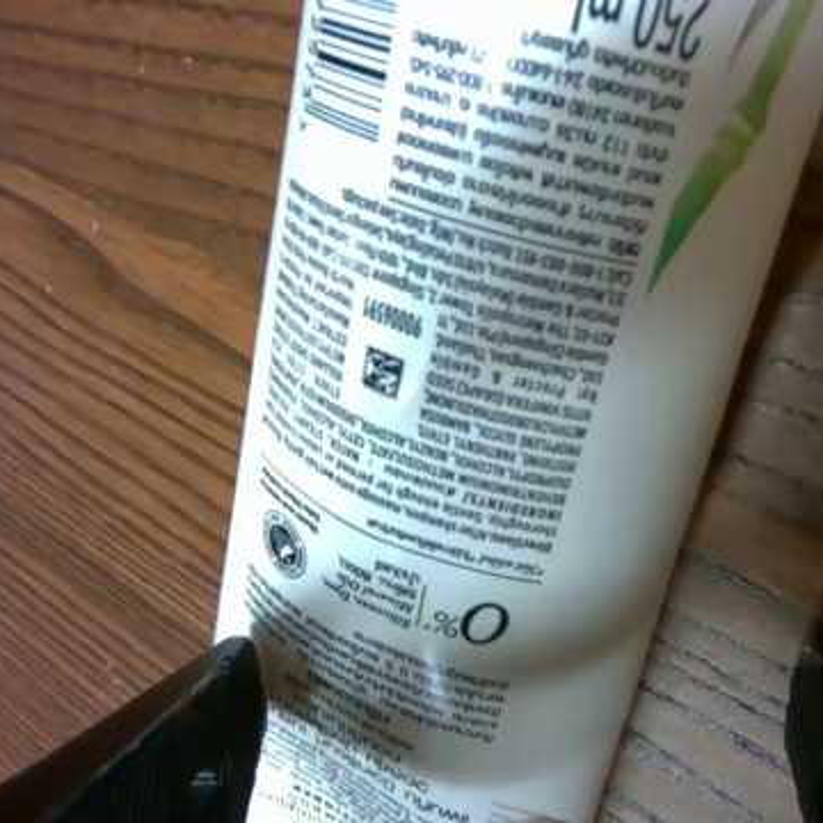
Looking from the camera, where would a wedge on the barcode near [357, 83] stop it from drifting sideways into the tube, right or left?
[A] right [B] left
[A]
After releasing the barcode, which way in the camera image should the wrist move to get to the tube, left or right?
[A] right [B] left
[A]
